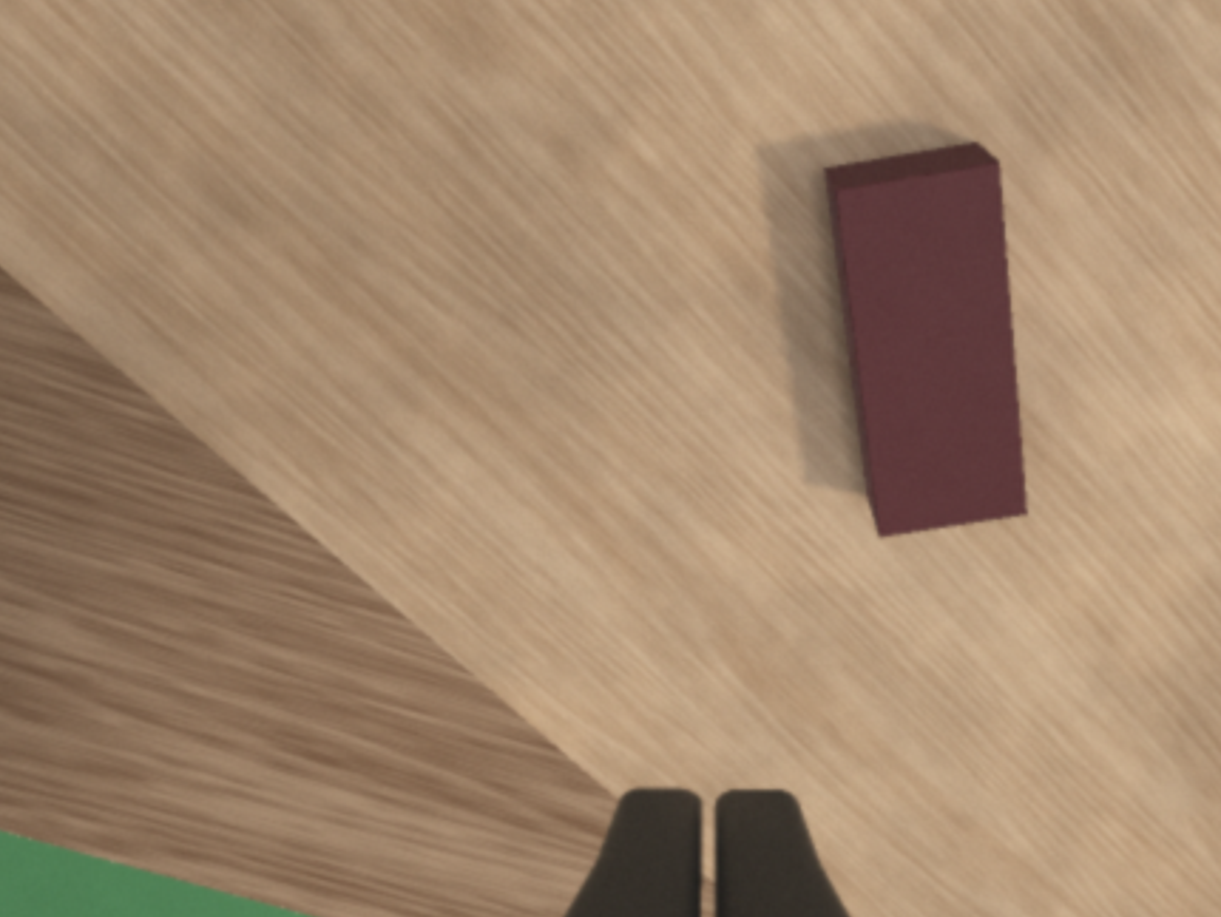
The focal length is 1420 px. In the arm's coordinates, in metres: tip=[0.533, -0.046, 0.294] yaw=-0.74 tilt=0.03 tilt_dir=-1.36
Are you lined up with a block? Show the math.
Block: at (929, 336)
Spot straight below the gripper: (690, 180)
Error right in the picture ≈ 0.055 m
Error up in the picture ≈ -0.030 m
Picture right, in the arm's axes = (cos(yaw), sin(yaw)) = (cos(-0.74), sin(-0.74)) = (0.738, -0.674)
Picture up, in the arm's axes = (-sin(yaw), cos(yaw)) = (0.674, 0.738)
Move = error right × picture right + error up × picture up = 0.055 × (0.738, -0.674) + (-0.030) × (0.674, 0.738) = (0.020, -0.059) m
Target = tip + move = (0.533, -0.046) + (0.020, -0.059) = (0.553, -0.105) m
Distance to move = √(0.020² + (-0.059)²) = 0.062 m
Lined up (within 0.02 m)? 0.062 ≥ 0.02, so no
